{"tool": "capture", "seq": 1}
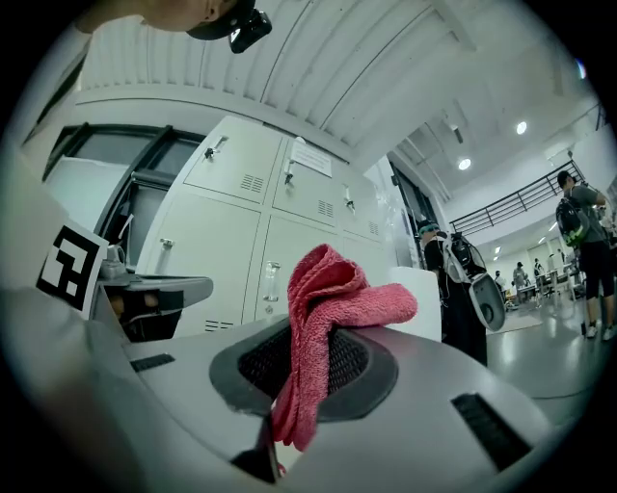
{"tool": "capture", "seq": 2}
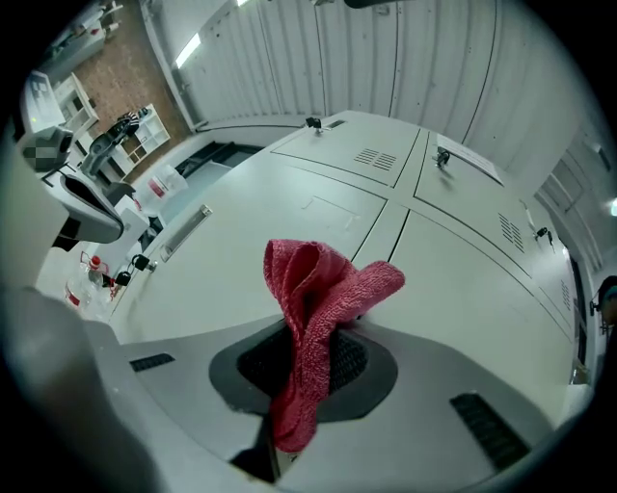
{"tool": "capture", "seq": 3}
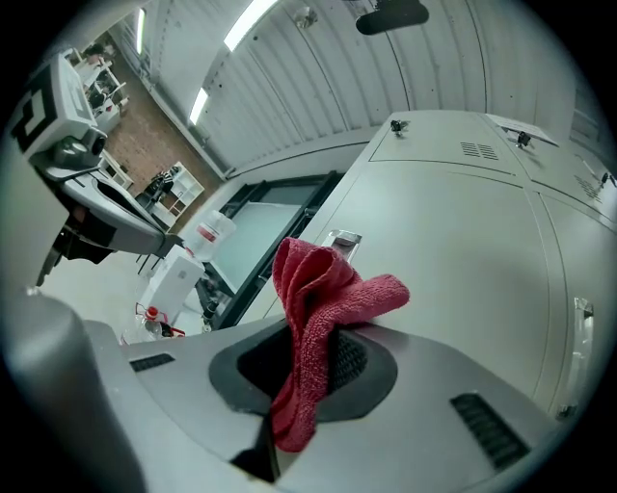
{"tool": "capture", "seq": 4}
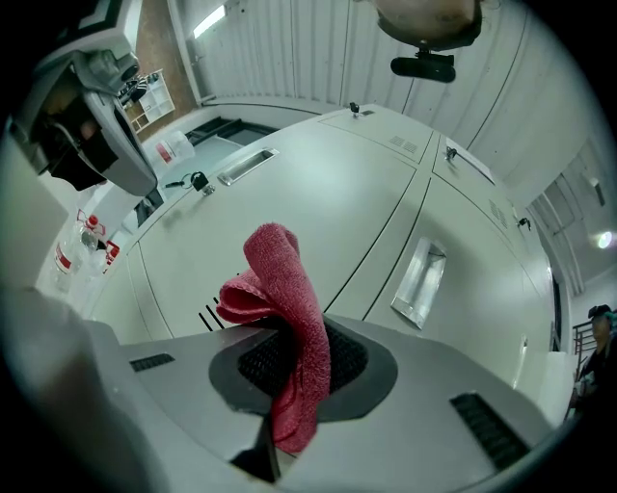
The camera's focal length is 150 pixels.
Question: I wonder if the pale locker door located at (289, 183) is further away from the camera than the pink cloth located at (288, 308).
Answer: Yes.

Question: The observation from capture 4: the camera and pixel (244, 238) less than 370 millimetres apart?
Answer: Yes.

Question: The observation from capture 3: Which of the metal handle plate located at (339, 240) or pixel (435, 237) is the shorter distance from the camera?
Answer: pixel (435, 237)

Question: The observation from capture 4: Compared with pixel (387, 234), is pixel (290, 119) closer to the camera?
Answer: No.

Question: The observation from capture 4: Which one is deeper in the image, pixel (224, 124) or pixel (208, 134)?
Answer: pixel (224, 124)

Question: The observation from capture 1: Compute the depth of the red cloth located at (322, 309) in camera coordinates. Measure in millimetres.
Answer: 77

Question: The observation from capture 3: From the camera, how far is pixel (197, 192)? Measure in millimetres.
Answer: 3343

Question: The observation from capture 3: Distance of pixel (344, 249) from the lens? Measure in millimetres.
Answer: 158

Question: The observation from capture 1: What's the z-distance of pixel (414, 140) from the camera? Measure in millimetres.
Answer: 2851

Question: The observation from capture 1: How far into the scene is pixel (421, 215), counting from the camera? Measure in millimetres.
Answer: 3095

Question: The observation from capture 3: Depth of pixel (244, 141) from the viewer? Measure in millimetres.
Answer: 2505

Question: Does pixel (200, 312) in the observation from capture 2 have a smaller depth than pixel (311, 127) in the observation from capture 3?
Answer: Yes.

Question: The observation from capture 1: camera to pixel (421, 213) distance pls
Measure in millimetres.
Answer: 3342

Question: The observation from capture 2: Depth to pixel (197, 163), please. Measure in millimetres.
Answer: 2239

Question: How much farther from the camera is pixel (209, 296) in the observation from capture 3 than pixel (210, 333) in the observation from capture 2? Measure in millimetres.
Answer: 1656

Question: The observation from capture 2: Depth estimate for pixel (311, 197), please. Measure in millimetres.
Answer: 187

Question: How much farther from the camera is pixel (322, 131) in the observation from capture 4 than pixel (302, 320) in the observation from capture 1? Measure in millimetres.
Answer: 191

